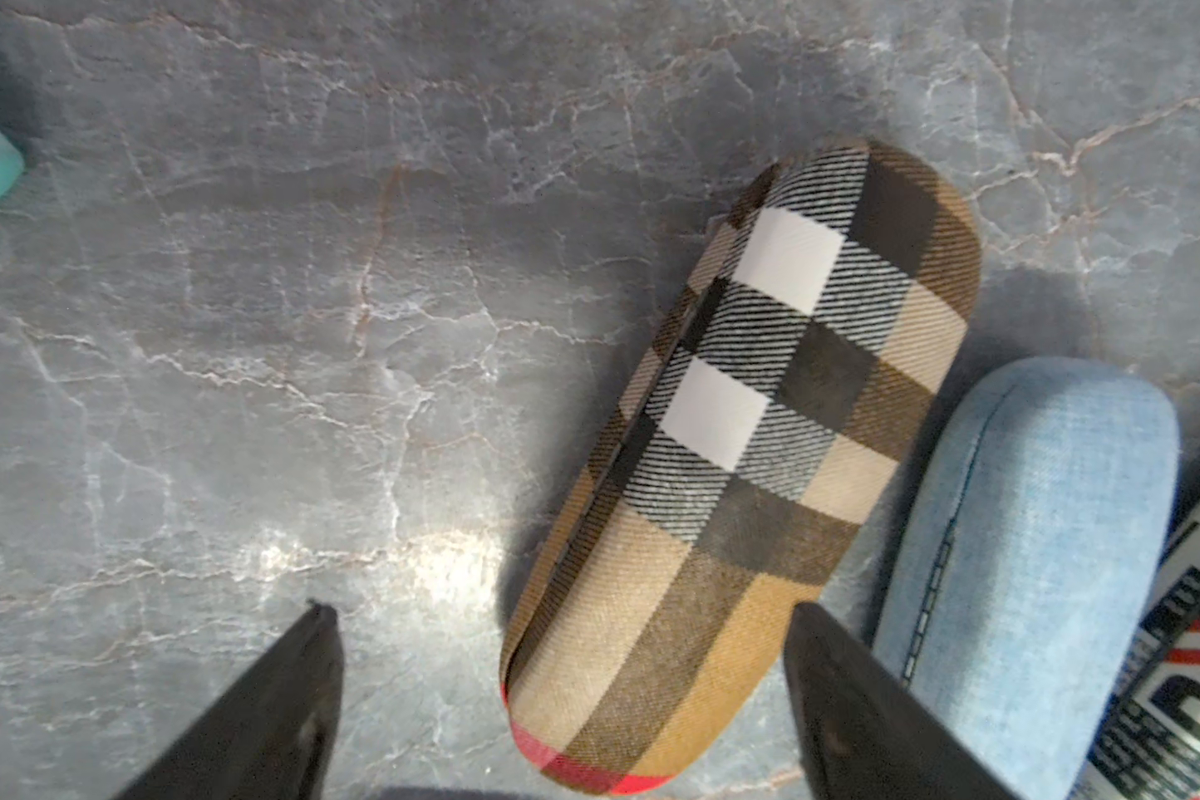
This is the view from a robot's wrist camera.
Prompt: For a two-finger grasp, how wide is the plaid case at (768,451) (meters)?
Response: approx. 0.061 meters

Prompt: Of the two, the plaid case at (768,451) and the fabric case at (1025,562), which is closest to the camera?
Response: the plaid case

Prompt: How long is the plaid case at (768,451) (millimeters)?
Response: approx. 155 millimeters

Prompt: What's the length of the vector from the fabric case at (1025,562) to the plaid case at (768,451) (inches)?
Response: approx. 3.1 inches

